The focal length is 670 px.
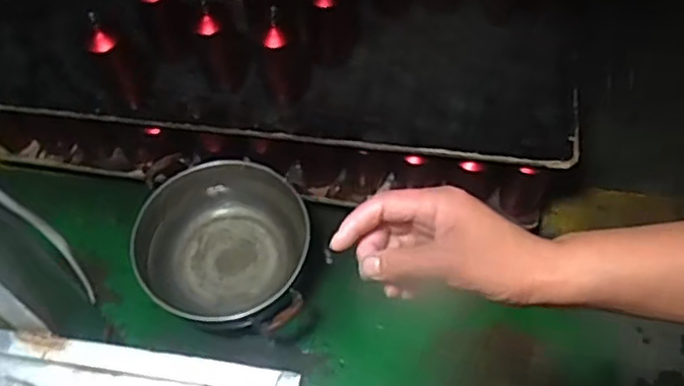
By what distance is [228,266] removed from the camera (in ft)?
4.44

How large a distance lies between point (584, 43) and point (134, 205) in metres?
1.16

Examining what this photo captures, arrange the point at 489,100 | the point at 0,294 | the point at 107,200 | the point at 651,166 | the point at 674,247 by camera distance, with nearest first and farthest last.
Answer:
1. the point at 674,247
2. the point at 0,294
3. the point at 489,100
4. the point at 651,166
5. the point at 107,200

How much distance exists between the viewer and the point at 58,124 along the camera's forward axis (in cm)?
139.3

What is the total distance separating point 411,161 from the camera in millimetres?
1270

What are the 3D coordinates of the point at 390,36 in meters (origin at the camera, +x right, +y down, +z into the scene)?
(0.092, -0.298, 1.276)

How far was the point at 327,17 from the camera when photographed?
1211 mm

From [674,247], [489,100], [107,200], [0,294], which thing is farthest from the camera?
[107,200]

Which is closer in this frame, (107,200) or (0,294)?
(0,294)

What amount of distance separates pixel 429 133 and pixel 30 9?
2.974ft

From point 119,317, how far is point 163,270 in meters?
0.13

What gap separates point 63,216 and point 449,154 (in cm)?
106.9

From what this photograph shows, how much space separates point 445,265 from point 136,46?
1.02 meters

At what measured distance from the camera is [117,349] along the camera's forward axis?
626 millimetres

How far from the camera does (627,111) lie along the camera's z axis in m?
1.33

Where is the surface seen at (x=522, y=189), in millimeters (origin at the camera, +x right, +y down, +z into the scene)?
(398, -8, 1482)

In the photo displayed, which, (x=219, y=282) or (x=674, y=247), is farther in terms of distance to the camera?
(x=219, y=282)

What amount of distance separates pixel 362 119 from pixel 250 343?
19.12 inches

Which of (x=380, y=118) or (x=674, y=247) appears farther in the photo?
(x=380, y=118)

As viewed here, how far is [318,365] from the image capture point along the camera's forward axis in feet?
4.32

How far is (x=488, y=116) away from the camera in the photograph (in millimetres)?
1250

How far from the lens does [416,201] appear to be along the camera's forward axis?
16.73 inches

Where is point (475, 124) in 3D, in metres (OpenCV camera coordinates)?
(0.250, -0.128, 1.256)
